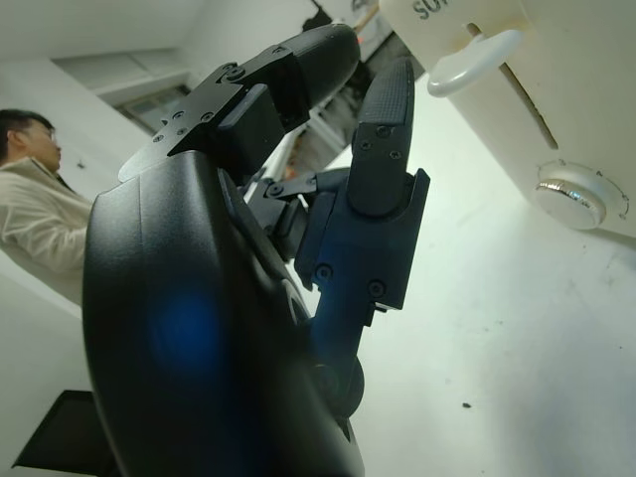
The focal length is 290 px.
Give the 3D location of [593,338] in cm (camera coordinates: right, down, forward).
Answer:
(13.5, 5.1, 13.7)

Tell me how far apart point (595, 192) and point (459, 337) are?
109 mm

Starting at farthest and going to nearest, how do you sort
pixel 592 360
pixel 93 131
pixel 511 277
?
pixel 93 131 → pixel 511 277 → pixel 592 360

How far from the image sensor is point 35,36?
2.207 m

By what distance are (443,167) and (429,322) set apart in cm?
18.2

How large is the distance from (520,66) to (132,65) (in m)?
4.299

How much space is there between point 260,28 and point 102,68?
5.893 feet

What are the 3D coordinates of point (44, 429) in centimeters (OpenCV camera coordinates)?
(-109.5, 81.9, 117.2)

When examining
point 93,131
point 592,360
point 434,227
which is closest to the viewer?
point 592,360

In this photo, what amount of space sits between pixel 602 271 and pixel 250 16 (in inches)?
169.35

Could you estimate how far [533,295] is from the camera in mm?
170

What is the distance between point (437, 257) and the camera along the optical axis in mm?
243

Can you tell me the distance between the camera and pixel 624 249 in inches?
5.88

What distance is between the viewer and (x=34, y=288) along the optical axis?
1.481m

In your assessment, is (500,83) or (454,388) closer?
(500,83)

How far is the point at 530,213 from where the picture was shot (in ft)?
0.671

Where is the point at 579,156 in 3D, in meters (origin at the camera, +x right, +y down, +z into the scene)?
(0.112, -0.031, 0.121)

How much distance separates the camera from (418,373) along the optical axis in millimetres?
194

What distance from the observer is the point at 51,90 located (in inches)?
89.33

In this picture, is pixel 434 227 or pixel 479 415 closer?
pixel 479 415

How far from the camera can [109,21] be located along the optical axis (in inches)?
107.89

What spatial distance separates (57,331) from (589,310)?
200.6 cm

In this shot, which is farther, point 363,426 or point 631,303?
point 363,426
